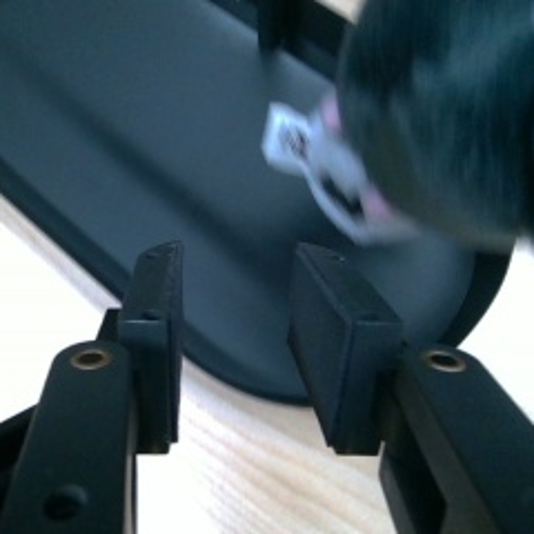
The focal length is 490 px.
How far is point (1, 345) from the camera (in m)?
0.229
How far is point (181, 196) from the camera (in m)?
0.229
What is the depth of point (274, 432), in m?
0.206
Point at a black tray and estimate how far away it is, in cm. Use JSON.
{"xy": [99, 99], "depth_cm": 24.4}
